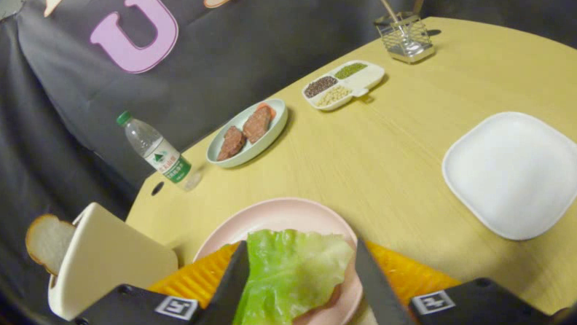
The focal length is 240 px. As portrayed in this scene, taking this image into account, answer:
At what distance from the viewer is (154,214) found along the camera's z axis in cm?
50.0

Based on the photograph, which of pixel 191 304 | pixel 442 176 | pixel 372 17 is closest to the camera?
pixel 191 304

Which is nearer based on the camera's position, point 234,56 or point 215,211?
point 215,211

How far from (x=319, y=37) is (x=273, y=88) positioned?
0.244 metres

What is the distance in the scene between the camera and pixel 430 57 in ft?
1.249

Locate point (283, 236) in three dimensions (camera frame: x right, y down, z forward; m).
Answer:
(-0.005, 0.083, 0.223)

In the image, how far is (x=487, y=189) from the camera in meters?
0.161

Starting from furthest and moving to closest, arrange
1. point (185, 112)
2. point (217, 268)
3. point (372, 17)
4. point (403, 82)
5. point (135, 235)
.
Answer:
point (185, 112) → point (372, 17) → point (403, 82) → point (135, 235) → point (217, 268)

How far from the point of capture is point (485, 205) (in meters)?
0.152

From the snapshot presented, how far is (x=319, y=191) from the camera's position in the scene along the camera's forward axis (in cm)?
29.0

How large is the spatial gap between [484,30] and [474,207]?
553 mm

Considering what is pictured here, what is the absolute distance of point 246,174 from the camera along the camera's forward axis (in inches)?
16.20

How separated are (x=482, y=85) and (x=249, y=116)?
0.479 meters

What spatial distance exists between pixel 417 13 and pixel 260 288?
20.97 inches

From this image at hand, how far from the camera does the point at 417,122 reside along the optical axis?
0.282 metres

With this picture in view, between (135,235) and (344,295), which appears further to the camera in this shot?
(135,235)

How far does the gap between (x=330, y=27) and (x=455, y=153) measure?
64.0 centimetres

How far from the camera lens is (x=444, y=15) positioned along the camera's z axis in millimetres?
551

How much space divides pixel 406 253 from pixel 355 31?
0.746m

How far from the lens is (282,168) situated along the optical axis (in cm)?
36.8

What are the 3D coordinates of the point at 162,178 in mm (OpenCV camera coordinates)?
(-381, 61, 654)

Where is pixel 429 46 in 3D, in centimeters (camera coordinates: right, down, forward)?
(27.8, -26.3, 36.0)
